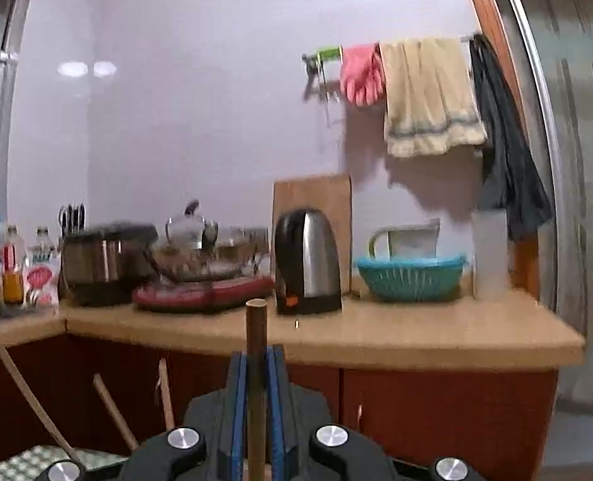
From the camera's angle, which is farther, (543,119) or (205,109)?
(205,109)

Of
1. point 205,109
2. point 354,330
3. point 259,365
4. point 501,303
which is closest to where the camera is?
point 259,365

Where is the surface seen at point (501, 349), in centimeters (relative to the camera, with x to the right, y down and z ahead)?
(31.2, 15.5, 50.5)

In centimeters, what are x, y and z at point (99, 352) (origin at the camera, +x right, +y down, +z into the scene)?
(-47.5, 27.1, 82.5)

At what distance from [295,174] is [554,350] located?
945 mm

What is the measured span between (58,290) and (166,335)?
0.656 meters

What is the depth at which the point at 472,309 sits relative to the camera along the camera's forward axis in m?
0.775

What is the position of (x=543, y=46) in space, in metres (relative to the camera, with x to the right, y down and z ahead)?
(0.982, -0.765, 1.139)

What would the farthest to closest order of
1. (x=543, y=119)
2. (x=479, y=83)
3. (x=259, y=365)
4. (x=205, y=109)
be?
(x=205, y=109) > (x=543, y=119) > (x=479, y=83) > (x=259, y=365)

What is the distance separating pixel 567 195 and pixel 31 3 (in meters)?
2.373

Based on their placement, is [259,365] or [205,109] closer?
[259,365]

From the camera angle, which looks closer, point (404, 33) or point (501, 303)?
point (501, 303)

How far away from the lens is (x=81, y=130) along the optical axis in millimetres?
1564

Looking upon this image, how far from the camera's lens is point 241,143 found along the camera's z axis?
4.307 ft

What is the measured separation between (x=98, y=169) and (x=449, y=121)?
1.445 meters

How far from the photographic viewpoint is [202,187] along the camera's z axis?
53.92 inches

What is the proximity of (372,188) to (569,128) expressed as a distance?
840 mm

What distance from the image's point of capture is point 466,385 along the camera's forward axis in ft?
1.771

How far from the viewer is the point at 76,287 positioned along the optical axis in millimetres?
986

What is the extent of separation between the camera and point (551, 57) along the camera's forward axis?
1.133 meters

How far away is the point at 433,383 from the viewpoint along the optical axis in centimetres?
55.9

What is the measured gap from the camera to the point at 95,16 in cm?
159.8

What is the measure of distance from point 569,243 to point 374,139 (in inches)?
31.99
